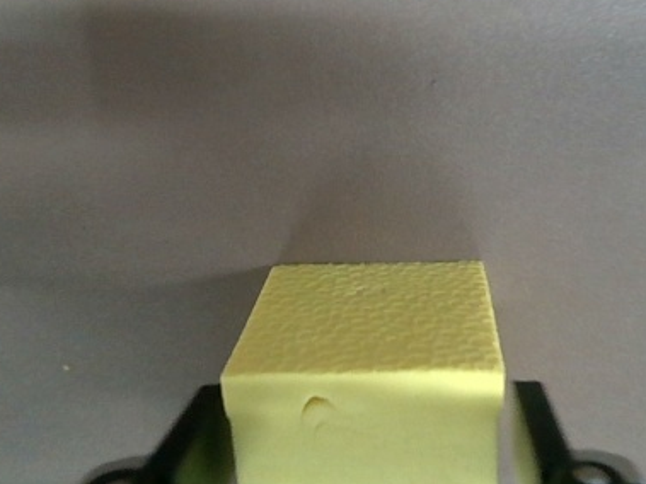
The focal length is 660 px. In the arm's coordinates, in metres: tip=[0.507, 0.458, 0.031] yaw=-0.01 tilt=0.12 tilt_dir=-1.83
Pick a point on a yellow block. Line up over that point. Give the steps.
Yellow block: at (365, 413)
Where the gripper would land: (371, 408)
Gap right in the picture ≈ 0.001 m
Gap up in the picture ≈ 0.017 m
Picture right, in the arm's axes = (cos(yaw), sin(yaw)) = (cos(-0.01), sin(-0.01)) = (1.000, -0.010)
Picture up, in the arm's axes = (-sin(yaw), cos(yaw)) = (0.010, 1.000)
Move = gap right * picture right + gap up * picture up = 0.001 * (1.000, -0.010) + 0.017 * (0.010, 1.000) = (0.001, 0.017) m
New position = tip + move = (0.507, 0.458) + (0.001, 0.017) = (0.508, 0.475) m
Length of the move = sqrt(0.001^2 + 0.017^2) = 0.017 m
Lined up before the move (within 0.02 m)? 0.017 < 0.02, so yes
